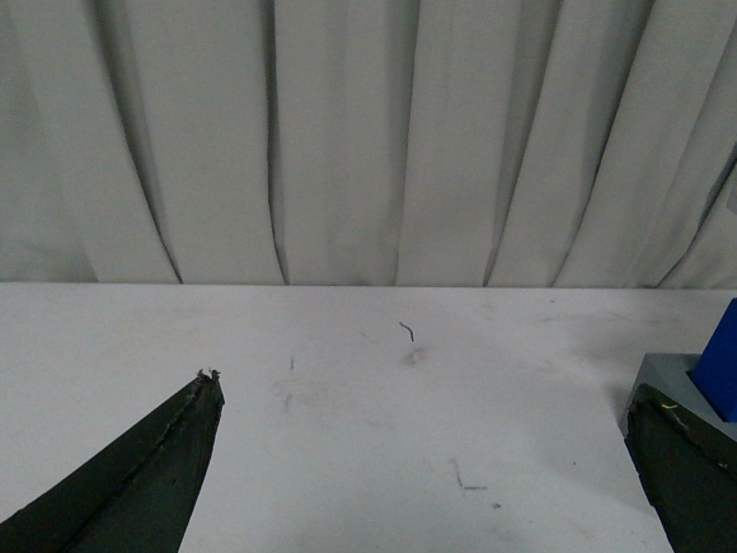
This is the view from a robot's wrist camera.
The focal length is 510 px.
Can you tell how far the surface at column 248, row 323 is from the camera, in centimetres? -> 54.0 centimetres
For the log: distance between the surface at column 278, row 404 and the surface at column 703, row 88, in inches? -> 18.7 inches
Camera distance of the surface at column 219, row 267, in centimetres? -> 58.2 centimetres
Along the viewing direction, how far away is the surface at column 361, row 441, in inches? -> 16.1 inches
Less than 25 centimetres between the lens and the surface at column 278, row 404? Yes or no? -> no
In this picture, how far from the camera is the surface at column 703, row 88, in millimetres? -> 452 millimetres
